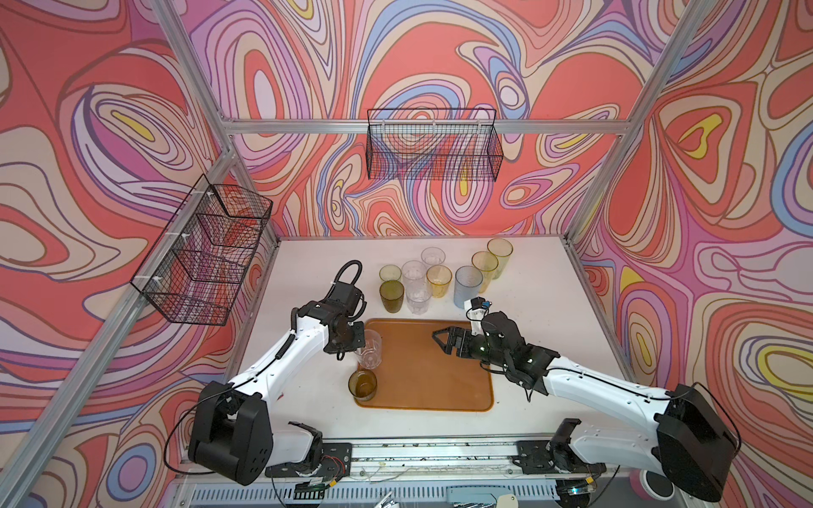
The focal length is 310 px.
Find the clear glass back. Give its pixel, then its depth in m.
(431, 255), 1.125 m
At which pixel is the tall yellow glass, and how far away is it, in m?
(486, 262), 1.043 m
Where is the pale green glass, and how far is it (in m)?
(387, 272), 1.038 m
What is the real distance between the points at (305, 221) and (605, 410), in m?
1.09
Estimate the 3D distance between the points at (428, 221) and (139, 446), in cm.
102.1
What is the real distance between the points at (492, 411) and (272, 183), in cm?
100.0
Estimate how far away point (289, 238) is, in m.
1.26
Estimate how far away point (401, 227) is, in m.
1.24
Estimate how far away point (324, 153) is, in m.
1.00
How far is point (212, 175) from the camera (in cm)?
86.1
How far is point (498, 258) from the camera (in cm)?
98.4
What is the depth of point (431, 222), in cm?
122.3
